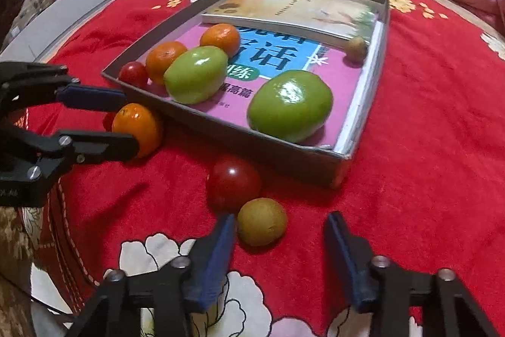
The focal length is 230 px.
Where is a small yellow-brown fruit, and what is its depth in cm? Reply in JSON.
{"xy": [262, 221], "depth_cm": 11.4}
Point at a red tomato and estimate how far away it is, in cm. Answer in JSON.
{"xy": [233, 182], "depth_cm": 12.2}
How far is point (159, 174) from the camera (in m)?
0.144
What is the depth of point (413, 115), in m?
0.165
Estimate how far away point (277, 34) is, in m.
0.225
